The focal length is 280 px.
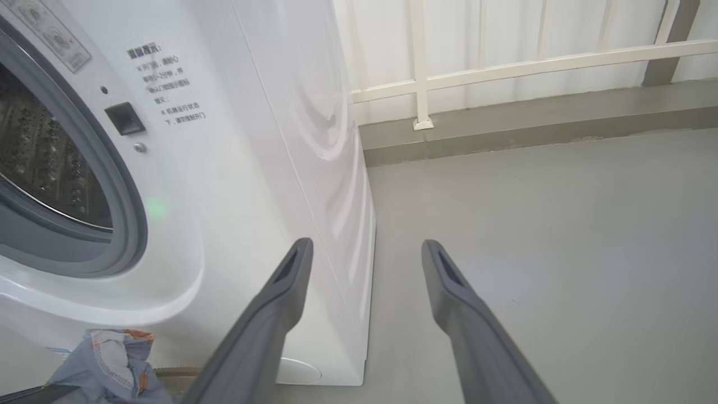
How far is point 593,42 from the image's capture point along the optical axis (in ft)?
2.702

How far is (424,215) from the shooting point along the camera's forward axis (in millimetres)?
754

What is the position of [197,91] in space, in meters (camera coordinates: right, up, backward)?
(-0.096, 0.067, -0.163)

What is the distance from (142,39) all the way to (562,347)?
0.615 meters

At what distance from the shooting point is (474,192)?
79.0cm

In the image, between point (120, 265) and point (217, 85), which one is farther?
point (120, 265)

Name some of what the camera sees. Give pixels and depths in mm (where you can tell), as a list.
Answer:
- white railing [506,73]: 852 mm
- drum [45,163]

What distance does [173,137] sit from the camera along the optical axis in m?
0.182

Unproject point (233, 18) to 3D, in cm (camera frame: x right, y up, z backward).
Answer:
(-7.7, 11.6, -16.8)

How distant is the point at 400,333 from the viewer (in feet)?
1.649

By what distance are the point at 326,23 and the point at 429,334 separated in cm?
54.1

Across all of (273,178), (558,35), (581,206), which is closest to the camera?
(273,178)

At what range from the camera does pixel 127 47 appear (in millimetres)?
150

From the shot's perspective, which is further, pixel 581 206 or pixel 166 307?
pixel 581 206

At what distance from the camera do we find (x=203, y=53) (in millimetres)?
152

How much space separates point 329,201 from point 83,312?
1.247 feet

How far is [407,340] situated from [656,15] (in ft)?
3.898

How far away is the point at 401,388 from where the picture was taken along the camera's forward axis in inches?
16.94
